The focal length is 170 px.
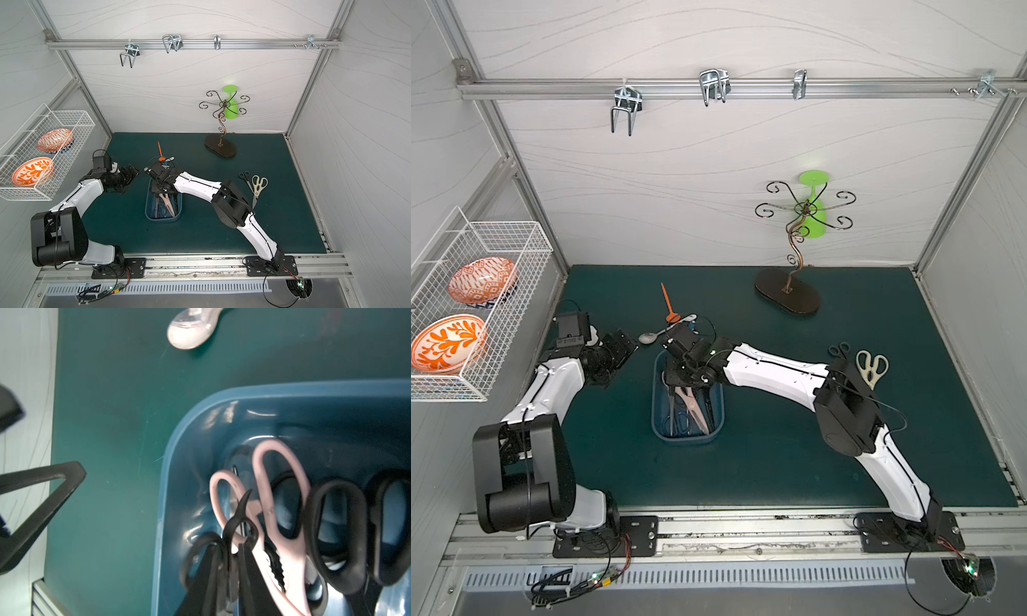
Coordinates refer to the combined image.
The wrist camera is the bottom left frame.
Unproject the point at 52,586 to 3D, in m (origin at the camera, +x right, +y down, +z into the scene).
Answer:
(-0.274, 0.209, 0.336)

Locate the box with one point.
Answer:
(318, 387)

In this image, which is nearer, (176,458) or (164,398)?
(176,458)

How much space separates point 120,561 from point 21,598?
29.3cm

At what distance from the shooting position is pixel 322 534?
0.116m

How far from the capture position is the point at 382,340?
104 millimetres

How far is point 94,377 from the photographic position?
0.851 ft

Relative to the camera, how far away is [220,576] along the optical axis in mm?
72

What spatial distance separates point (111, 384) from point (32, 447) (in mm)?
210

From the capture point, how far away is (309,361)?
0.409 feet

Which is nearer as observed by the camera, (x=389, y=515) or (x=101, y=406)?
(x=389, y=515)

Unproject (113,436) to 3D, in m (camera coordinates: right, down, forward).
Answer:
(-0.121, -0.031, 0.239)

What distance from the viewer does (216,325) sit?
161 millimetres

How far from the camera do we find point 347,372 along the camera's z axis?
0.113m

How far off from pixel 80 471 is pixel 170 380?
0.118 m

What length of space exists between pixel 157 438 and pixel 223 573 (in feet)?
0.512

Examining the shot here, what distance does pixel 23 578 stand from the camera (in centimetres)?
34.9

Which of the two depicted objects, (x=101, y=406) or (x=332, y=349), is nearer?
(x=332, y=349)
